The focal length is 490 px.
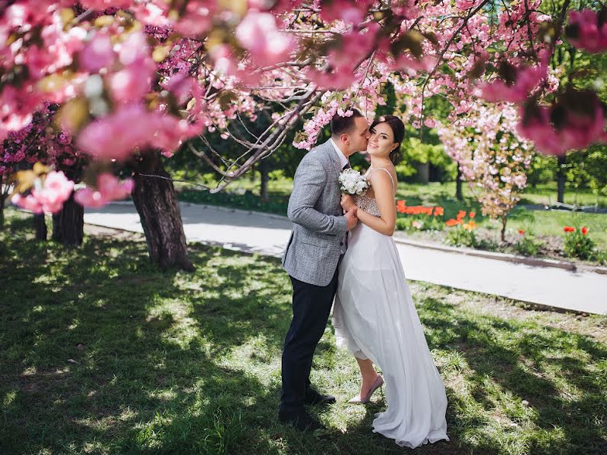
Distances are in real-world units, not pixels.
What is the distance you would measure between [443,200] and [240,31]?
751 inches

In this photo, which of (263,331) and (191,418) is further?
(263,331)

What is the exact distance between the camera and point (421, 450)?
10.7 ft

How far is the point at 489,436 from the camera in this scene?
3.46 meters

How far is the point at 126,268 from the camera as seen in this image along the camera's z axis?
809cm

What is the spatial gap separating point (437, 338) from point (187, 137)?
3.77 meters

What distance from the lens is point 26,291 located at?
678 centimetres

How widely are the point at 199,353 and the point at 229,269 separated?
3.60 metres

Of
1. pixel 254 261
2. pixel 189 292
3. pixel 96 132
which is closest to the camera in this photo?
pixel 96 132

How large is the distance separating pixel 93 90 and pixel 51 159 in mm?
6720

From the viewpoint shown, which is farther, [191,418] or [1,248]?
[1,248]

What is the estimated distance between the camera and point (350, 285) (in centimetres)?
361

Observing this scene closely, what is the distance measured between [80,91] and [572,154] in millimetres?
11451

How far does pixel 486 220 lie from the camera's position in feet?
40.8

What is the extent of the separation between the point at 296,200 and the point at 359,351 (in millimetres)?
1315

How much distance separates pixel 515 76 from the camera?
1.87m

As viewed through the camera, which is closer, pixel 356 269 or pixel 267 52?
pixel 267 52

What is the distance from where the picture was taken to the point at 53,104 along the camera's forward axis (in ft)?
18.2

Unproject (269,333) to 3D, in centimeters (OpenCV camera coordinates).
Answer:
(-37, 115, 537)

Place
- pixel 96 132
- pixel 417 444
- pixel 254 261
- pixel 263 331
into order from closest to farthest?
1. pixel 96 132
2. pixel 417 444
3. pixel 263 331
4. pixel 254 261

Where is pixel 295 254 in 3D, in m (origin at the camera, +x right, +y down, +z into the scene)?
(-0.05, 0.19, 3.49)

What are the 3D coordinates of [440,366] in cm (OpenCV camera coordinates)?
(125, 127, 456)

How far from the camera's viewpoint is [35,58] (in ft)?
4.46
